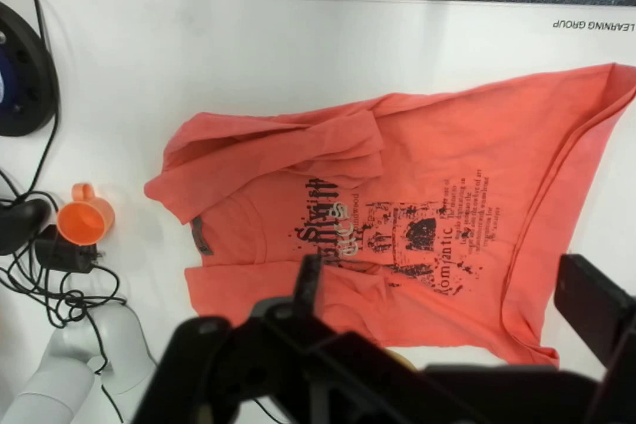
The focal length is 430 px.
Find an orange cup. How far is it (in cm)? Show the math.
Position in the image: (86, 214)
Edges: (71, 242), (96, 197)
Apparent span = √((96 − 71)² + (242 − 197)²) = 51 px
Physical span ≈ 6.4 cm
Depth = focal length × physical span ÷ apparent span = 430 × 6.4 ÷ 51 = 54.0 cm
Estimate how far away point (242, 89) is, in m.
0.483
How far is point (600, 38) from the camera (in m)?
0.421
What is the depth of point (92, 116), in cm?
51.5
